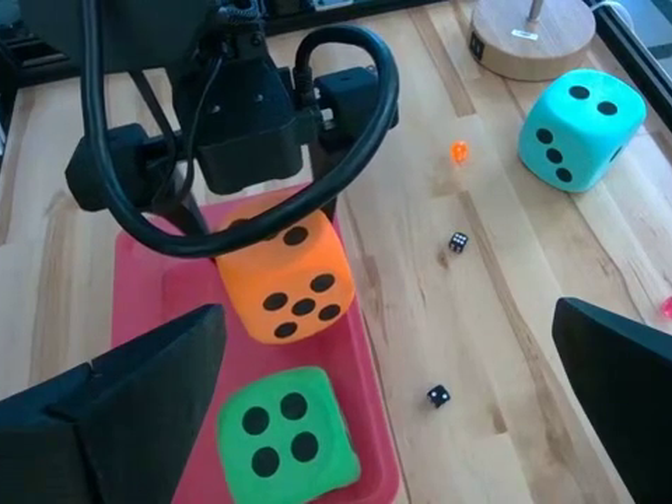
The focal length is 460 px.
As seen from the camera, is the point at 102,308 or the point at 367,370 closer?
the point at 367,370

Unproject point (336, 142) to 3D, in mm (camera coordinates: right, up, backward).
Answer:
(1, 64, -265)

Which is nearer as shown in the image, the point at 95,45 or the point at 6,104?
the point at 95,45

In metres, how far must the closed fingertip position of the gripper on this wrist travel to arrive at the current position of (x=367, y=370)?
0.282

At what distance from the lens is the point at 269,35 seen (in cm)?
59.8

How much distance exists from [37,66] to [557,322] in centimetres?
69.9

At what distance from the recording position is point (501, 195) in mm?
446

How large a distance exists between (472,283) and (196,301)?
0.827 feet

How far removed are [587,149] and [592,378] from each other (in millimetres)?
355

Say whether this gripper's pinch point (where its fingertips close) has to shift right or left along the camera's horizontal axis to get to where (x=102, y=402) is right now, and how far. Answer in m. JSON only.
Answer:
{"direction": "left", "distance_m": 0.048}

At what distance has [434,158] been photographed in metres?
0.475

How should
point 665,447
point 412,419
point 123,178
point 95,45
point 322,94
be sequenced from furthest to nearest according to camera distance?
point 412,419
point 322,94
point 123,178
point 95,45
point 665,447

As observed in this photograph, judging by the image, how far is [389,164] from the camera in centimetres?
47.9

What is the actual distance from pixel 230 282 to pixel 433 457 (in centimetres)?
20.4

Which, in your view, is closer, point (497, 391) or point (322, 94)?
point (322, 94)

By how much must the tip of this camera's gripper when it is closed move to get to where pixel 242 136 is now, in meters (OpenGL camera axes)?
(-0.056, 0.069, -0.094)

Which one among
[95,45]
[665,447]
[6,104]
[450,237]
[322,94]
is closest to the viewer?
[665,447]

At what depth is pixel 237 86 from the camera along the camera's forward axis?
219mm

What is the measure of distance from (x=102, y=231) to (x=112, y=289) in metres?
0.081

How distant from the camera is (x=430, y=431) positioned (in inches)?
13.84

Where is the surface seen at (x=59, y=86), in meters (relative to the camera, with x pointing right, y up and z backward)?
(-0.353, 0.212, -0.595)

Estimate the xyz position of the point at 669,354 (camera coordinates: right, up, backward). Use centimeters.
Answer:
(5.5, -1.7, -7.2)

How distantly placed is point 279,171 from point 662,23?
2.210m

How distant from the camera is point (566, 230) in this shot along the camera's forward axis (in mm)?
420

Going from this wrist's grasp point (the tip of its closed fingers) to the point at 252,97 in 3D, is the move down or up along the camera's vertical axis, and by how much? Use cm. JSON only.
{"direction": "up", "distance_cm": 9.0}

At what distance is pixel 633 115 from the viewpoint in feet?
1.239

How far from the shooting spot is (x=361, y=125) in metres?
0.256
